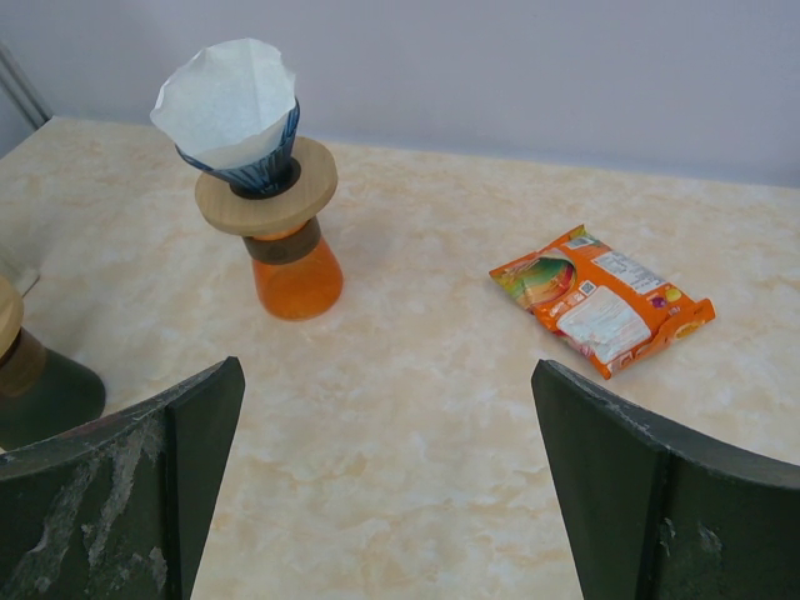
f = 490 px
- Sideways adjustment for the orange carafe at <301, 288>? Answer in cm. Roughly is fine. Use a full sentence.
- To line the gripper up with the orange carafe at <301, 288>, it needs to move 9 cm left.
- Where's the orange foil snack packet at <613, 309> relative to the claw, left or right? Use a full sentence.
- With respect to the fingers, the orange foil snack packet at <613, 309> is located on the right.
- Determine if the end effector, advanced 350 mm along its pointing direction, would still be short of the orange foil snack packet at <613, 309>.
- No.
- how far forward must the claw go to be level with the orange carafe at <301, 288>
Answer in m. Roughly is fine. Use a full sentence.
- Measured along the approach axis, the fingertips are short of the orange carafe at <301, 288> by 0.23 m.
